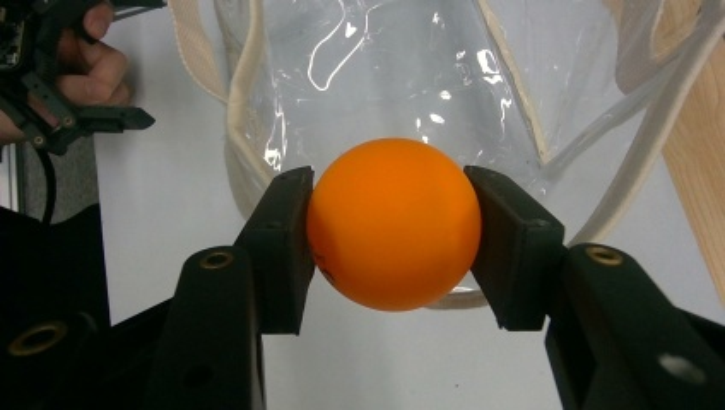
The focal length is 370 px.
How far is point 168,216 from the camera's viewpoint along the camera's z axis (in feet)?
1.111

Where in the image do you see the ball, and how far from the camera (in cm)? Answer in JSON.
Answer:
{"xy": [394, 224], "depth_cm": 8.3}

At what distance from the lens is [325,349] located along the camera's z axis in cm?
30.7

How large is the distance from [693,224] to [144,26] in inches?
21.00

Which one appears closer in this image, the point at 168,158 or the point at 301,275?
the point at 301,275

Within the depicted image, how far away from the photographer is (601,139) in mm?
311

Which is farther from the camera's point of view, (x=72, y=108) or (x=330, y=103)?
(x=330, y=103)

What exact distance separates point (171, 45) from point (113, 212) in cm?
17.3

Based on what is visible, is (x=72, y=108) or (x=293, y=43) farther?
(x=293, y=43)

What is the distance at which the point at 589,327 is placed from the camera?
0.200 ft

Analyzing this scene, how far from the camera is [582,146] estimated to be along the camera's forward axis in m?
0.312

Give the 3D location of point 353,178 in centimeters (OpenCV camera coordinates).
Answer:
(-0.2, -0.6, 9.0)

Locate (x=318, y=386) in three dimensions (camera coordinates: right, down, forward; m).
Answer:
(-0.035, 0.149, 0.303)

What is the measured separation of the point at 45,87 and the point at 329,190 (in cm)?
27.1

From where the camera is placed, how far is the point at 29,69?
0.824ft

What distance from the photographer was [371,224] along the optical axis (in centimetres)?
8.4

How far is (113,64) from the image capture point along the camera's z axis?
0.305 metres

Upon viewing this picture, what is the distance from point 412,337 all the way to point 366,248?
9.57 inches
